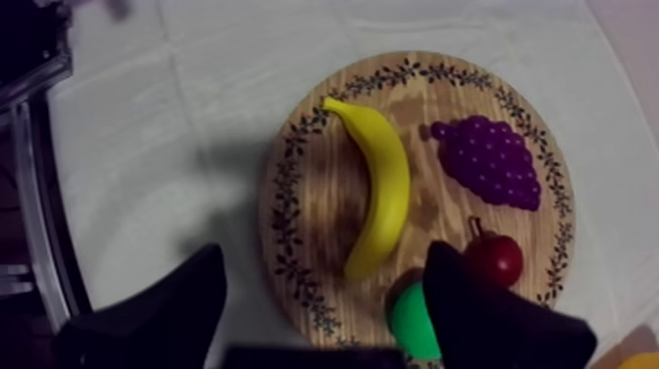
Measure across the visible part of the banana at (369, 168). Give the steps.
Actual size ≈ 12.6 cm
Edges: (361, 106), (382, 262)
Size in the image = √((382 - 361)² + (262 - 106)²) = 157 px
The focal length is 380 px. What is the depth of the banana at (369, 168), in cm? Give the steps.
Depth = focal length · actual size / size in the image = 380 · 12.6 / 157 = 30.5 cm
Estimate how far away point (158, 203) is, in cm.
29.1
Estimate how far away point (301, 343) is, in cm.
29.0
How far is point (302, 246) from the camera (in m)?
0.297
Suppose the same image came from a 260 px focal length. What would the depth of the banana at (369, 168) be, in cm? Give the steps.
Depth = focal length · actual size / size in the image = 260 · 12.6 / 157 = 20.9 cm
